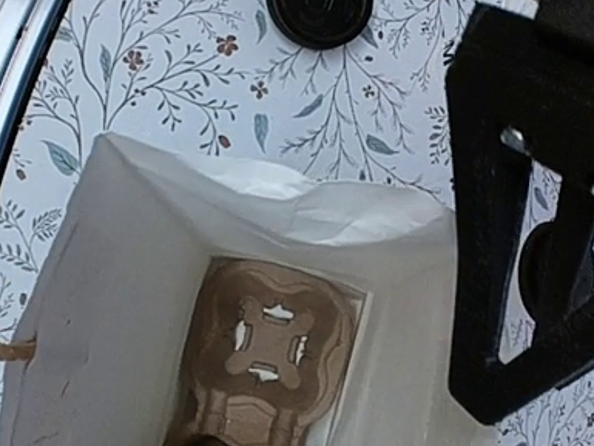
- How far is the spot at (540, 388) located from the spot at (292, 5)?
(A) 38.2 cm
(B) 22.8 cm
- A
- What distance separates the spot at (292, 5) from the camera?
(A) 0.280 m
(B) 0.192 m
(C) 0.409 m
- C
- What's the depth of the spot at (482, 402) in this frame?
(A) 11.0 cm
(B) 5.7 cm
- A
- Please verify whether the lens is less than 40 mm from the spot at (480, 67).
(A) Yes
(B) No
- B
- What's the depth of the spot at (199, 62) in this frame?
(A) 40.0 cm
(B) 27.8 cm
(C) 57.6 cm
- A
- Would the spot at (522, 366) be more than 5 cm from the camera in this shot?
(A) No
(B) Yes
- B
